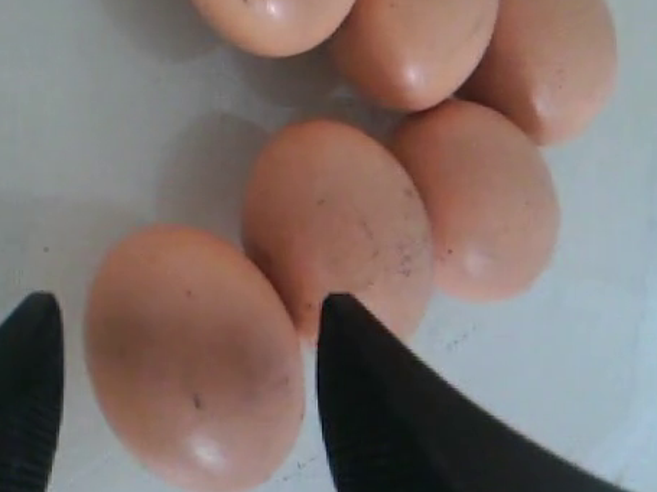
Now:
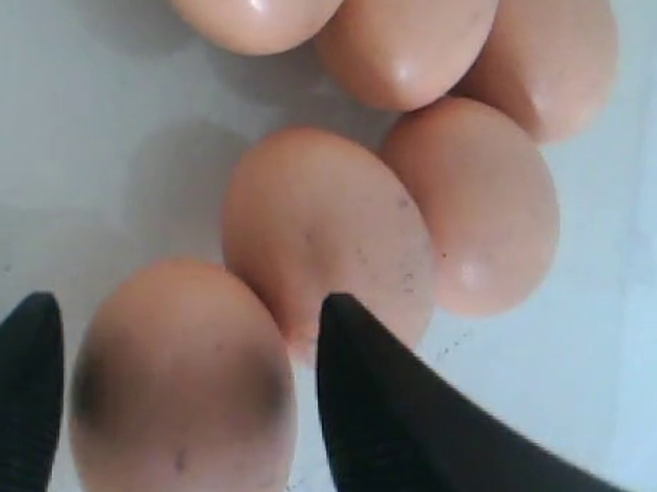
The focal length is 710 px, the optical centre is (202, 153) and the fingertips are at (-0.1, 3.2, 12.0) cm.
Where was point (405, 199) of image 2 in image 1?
[409, 189]
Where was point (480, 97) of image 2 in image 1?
[482, 100]
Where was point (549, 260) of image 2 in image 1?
[550, 254]
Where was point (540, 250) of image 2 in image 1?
[541, 244]
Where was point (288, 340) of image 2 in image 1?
[295, 317]
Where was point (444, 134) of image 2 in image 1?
[448, 134]
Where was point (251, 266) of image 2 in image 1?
[264, 248]
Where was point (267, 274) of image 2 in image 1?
[281, 255]
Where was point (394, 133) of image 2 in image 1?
[403, 130]
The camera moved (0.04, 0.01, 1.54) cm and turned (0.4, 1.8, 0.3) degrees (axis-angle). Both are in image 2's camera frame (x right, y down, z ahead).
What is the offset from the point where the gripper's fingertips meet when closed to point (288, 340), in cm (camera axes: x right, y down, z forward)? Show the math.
Same point in image 1: (295, 317)
Lens distortion: small
Without the rotation = (295, 317) rotated by (-0.4, -1.8, -0.3) degrees = (273, 321)
Parallax in y = 321 - 340 = -19 px
Pixels from centre = 321 - 153 = 168 px
Depth = (focal length × move down - pixels from centre × move ahead) / parallax = (710 × 0.01 - 168 × 1.54) / (-19) = (7.1 - 258.72) / (-19) = -251.62 / (-19) = 13.2 cm
Right of the camera = (x - centre x) × depth / focal length = (288 - 202) × 13.2 / 710 = 1.6 cm
Down from the camera = (y - centre y) × depth / focal length = (340 - 153) × 13.2 / 710 = 3.5 cm
Offset = (right, down, depth) - fingertips = (1.6, 3.5, 13.2) - (-0.1, 3.2, 12.0) = (1.7, 0.3, 1.2) cm
Between the fingers? maybe
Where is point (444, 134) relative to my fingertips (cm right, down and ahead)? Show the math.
Same point in image 1: (448, 134)
Lens distortion: small
Without the rotation = (448, 134) rotated by (-0.4, -1.8, -0.3) degrees = (423, 138)
Parallax in x = 423 - 444 = -21 px
Pixels from centre = 423 - 202 = 221 px
Depth = (focal length × move right - pixels from centre × move ahead) / parallax = (710 × 0.04 - 221 × 1.54) / (-21) = (28.4 - 340.34) / (-21) = -311.94 / (-21) = 14.9 cm
Right of the camera = (x - centre x) × depth / focal length = (444 - 202) × 14.9 / 710 = 5.1 cm
Down from the camera = (y - centre y) × depth / focal length = (134 - 153) × 14.9 / 710 = -0.4 cm
Offset = (right, down, depth) - fingertips = (5.1, -0.4, 14.9) - (-0.1, 3.2, 12.0) = (5.2, -3.6, 2.9) cm
Between the fingers? no
